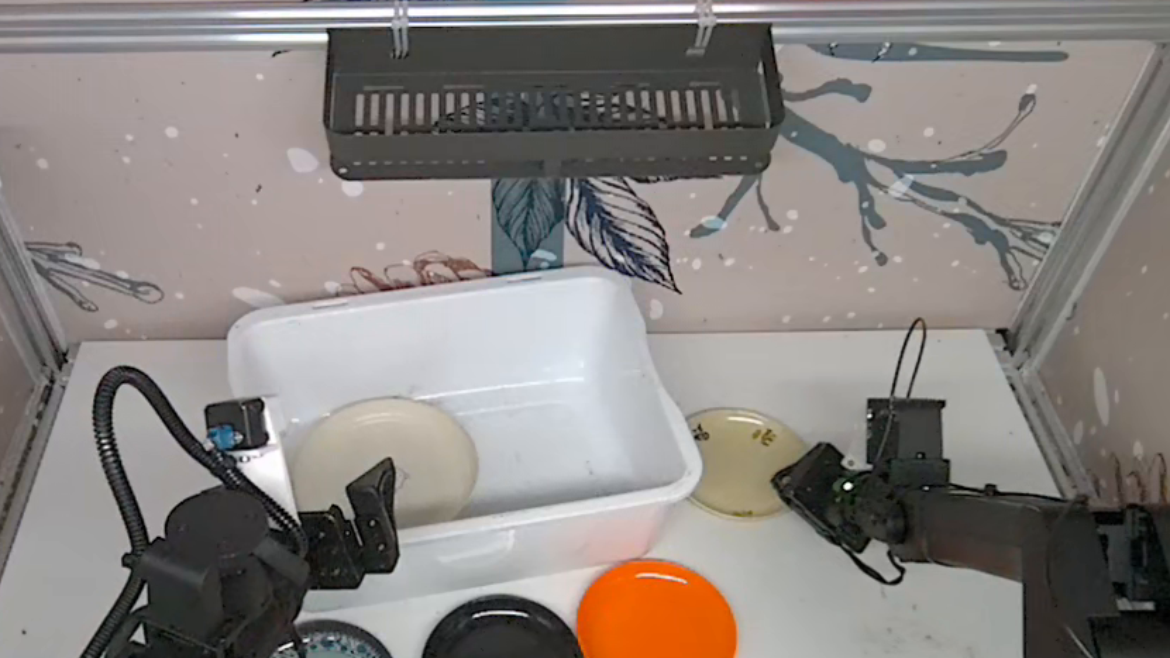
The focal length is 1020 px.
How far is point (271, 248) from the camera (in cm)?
120.6
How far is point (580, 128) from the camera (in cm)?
109.0
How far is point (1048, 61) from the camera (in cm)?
102.3
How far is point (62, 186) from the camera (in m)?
1.12
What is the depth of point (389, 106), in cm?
96.8
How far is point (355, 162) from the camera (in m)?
0.95
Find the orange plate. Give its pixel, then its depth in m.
(653, 627), 0.990 m
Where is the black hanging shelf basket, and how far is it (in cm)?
(401, 107), 96.7 cm
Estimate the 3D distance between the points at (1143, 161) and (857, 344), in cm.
34.7
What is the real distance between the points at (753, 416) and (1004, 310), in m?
0.38
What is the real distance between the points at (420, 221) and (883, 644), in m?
0.66
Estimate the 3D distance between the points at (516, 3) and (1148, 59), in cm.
62.8
